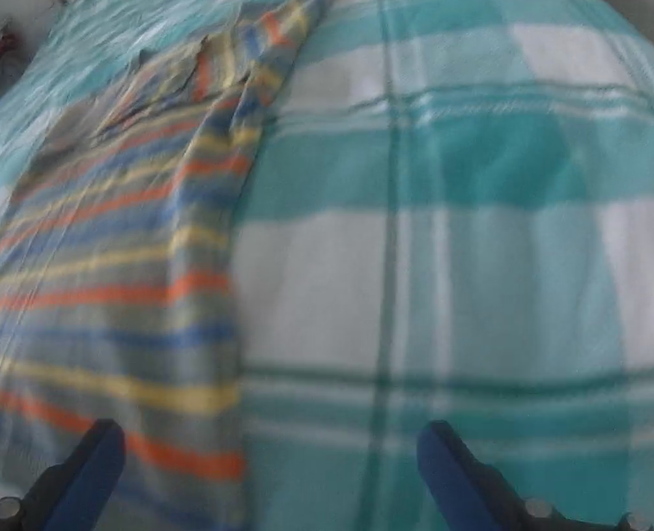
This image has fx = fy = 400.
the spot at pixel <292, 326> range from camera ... 15.9 cm.
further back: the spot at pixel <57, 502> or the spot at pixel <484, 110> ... The spot at pixel <484, 110>.
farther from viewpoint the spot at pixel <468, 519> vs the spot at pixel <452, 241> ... The spot at pixel <452, 241>.
